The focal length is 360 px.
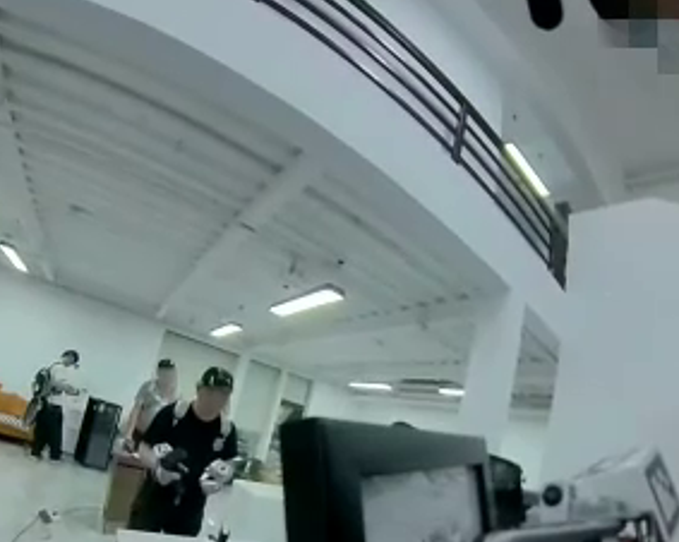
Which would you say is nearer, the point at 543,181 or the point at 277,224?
the point at 277,224

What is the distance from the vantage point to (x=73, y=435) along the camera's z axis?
165.84 inches

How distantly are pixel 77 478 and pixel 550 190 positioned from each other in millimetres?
8194

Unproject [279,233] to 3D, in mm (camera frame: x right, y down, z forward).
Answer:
(-504, -324, 3169)

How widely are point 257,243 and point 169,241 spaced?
43.22 inches

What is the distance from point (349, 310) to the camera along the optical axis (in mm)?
4431

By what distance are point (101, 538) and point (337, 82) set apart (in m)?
3.795

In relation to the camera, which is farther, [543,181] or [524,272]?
[543,181]

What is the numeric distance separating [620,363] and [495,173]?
1.810 m

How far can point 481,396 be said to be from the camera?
216.2 centimetres

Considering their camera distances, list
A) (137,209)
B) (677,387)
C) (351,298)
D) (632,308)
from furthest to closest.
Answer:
(351,298) > (137,209) > (632,308) > (677,387)

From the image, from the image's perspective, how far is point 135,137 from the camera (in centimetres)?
233.4

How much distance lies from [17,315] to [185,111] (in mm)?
4729

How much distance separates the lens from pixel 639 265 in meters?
2.709

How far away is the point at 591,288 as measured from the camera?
2914mm

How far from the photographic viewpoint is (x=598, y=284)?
288.6 centimetres

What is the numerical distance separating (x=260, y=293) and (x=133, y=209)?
5.997ft

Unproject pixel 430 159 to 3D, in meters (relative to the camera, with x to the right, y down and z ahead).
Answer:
(0.506, -0.648, 2.120)

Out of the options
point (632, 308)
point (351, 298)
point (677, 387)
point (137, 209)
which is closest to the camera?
point (677, 387)

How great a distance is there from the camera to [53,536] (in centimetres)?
195.9

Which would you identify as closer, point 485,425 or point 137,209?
point 485,425

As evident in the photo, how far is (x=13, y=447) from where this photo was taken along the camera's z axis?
3689 mm

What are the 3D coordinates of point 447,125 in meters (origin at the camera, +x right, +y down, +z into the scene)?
(0.747, -1.061, 2.632)
